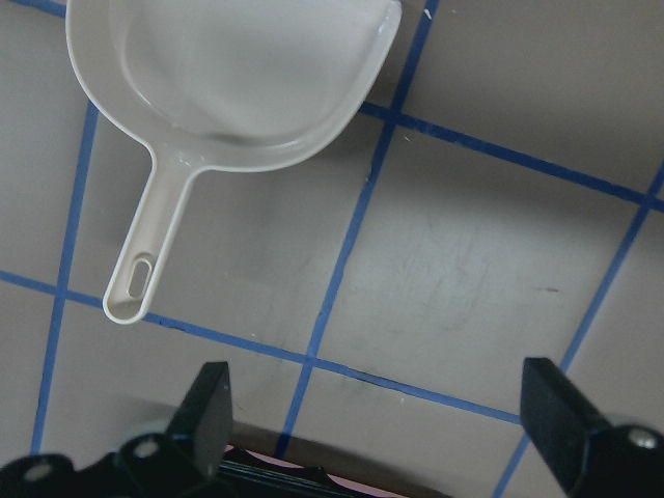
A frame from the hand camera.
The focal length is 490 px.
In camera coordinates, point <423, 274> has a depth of 44.1 centimeters.
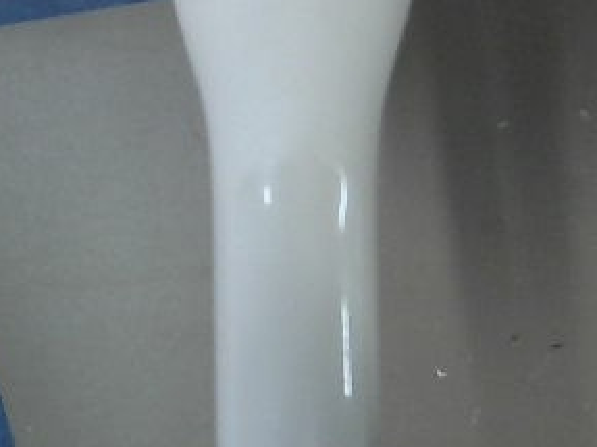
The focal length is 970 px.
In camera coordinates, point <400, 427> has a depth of 26.4 centimeters.
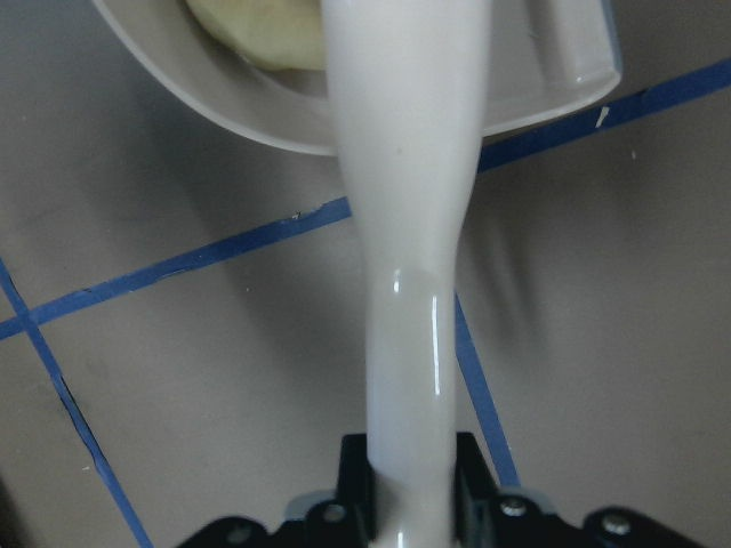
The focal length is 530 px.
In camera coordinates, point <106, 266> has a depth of 28.3 centimeters.
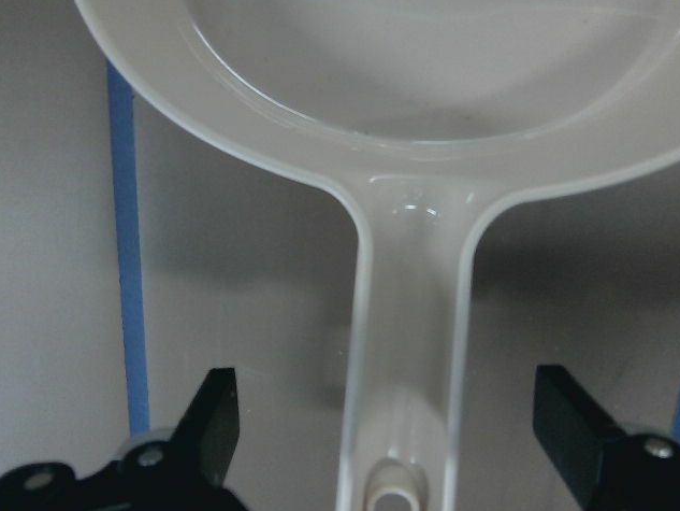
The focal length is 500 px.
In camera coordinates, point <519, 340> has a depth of 20.6 centimeters.
